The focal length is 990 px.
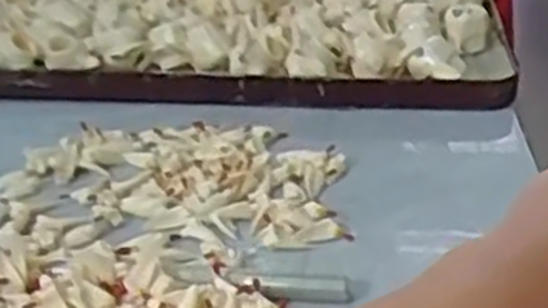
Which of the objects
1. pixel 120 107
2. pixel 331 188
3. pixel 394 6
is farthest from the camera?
pixel 394 6

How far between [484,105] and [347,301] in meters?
0.147

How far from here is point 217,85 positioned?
1.323 feet

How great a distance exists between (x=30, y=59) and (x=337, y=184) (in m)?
0.148

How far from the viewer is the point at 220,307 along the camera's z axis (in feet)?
0.857

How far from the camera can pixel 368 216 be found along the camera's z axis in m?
0.322

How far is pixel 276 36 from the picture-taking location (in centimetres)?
41.4

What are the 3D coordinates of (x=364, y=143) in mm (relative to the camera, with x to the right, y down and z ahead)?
(34, -4, 372)

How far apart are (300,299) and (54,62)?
7.04 inches

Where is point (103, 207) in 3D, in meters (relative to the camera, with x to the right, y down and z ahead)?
(-0.056, 0.017, 0.323)

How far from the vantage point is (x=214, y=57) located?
41.7 centimetres

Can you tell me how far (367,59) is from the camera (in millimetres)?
406

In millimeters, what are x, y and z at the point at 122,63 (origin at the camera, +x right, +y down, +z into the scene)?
(-63, -37, 410)

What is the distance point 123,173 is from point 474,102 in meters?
0.144

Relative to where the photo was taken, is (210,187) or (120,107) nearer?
(210,187)

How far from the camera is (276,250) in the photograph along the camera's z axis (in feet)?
0.982

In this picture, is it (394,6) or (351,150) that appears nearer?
(351,150)

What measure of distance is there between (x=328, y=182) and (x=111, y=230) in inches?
3.07

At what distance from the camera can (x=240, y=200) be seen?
322 mm

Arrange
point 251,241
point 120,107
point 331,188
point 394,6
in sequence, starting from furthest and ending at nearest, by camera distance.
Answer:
point 394,6, point 120,107, point 331,188, point 251,241

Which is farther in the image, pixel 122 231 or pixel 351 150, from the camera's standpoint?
pixel 351 150

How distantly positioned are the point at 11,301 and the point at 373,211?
0.121 metres

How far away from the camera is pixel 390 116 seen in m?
0.389
